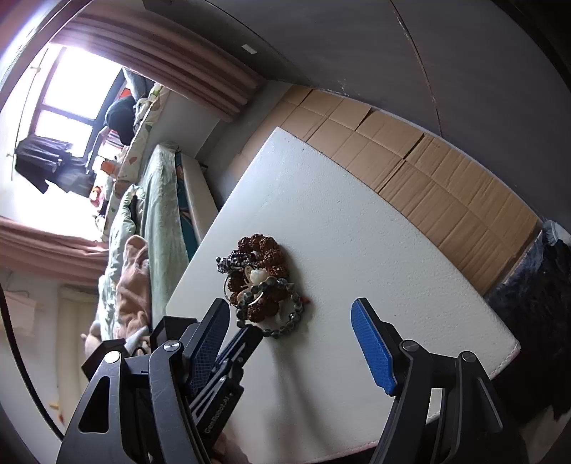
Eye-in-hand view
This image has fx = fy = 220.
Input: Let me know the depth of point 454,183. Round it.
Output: 46 centimetres.
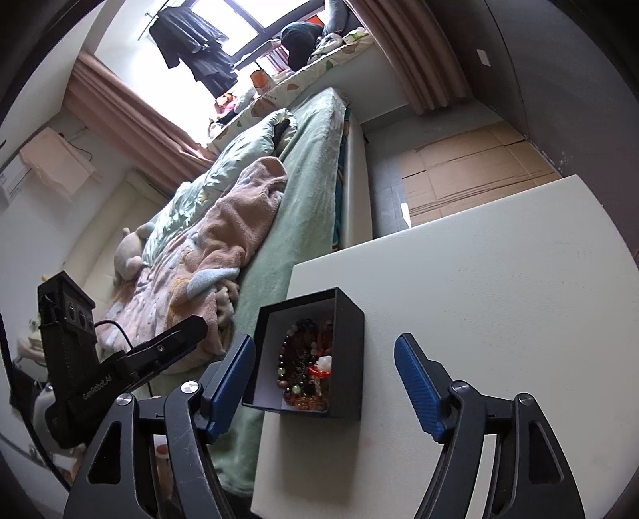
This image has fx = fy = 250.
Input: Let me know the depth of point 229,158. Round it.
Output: 80 centimetres.
